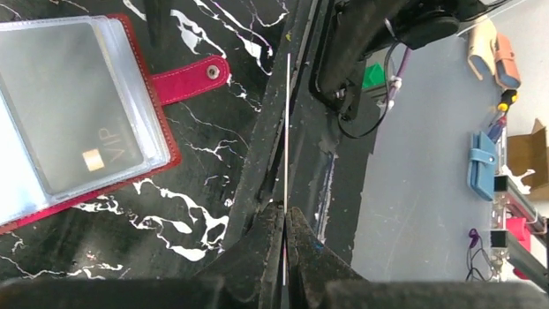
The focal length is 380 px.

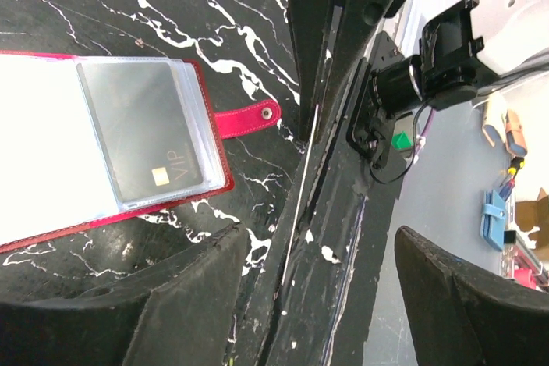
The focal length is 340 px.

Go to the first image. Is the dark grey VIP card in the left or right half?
Left.

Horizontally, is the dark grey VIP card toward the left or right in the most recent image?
Left.

